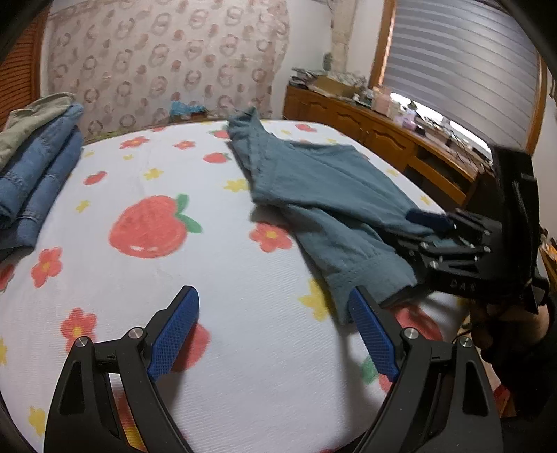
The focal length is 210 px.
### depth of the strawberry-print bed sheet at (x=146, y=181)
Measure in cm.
21 cm

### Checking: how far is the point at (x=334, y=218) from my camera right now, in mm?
170 mm

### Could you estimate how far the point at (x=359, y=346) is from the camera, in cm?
12 cm

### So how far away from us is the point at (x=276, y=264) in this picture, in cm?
16 cm

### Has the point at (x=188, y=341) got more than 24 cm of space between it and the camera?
no

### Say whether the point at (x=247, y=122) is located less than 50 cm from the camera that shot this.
yes

